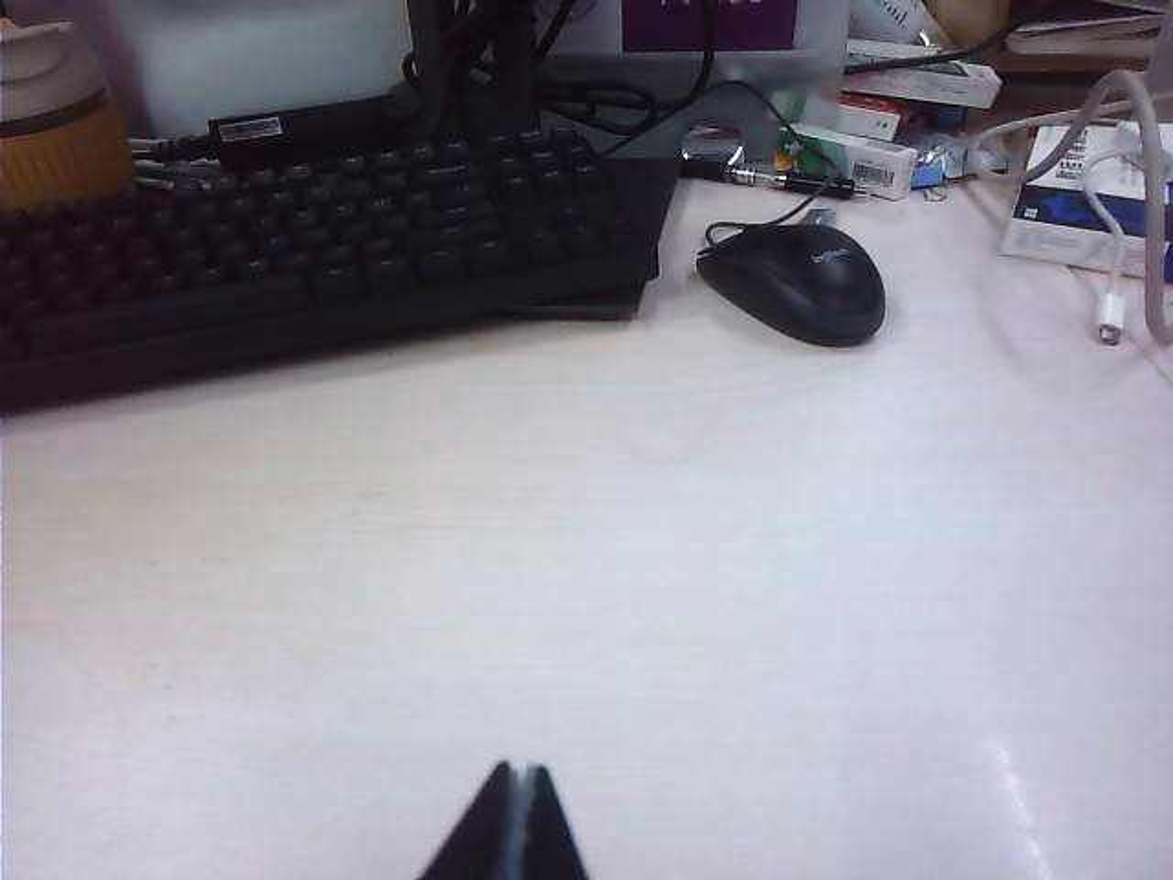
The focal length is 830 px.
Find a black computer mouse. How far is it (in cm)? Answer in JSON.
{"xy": [792, 283], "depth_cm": 38.9}
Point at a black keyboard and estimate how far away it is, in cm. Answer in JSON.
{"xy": [314, 241], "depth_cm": 40.4}
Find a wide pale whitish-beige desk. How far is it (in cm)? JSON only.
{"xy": [605, 571], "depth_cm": 28.6}
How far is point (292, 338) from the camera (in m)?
0.383
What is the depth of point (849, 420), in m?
0.349
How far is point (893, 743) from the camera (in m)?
0.230
